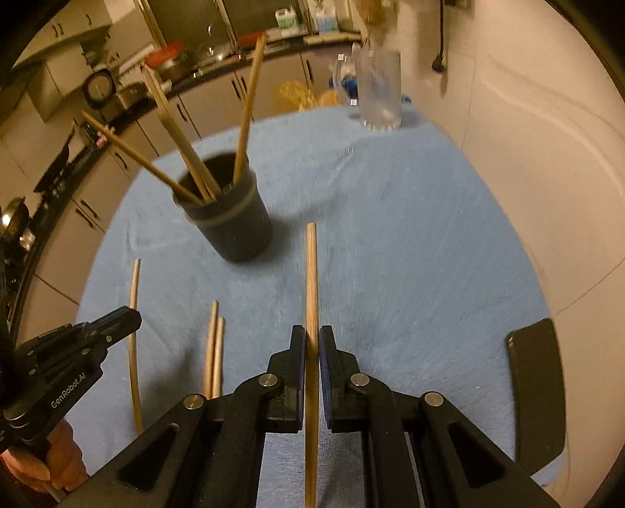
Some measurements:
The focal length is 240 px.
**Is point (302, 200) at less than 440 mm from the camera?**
Yes

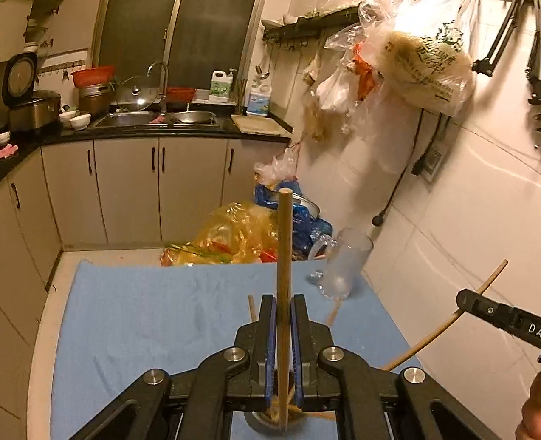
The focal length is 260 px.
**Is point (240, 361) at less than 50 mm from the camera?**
No

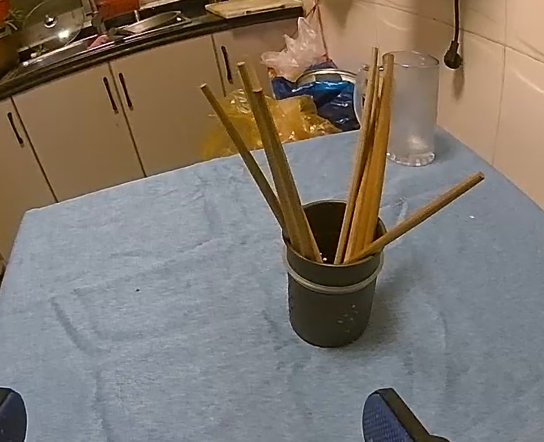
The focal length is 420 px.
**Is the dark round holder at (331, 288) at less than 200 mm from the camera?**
No

